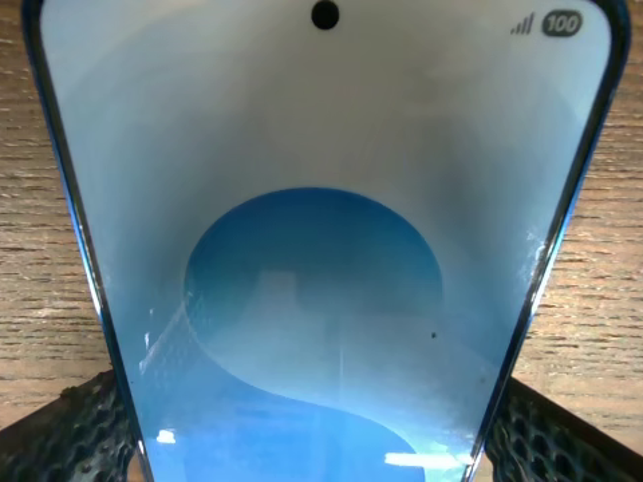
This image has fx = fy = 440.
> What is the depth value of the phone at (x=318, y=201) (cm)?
about 6.6 centimeters
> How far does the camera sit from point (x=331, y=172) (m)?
about 0.063 meters
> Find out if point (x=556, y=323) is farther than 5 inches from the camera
nope
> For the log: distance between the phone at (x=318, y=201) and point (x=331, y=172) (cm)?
about 0.5 centimeters
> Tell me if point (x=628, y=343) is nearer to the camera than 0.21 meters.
yep
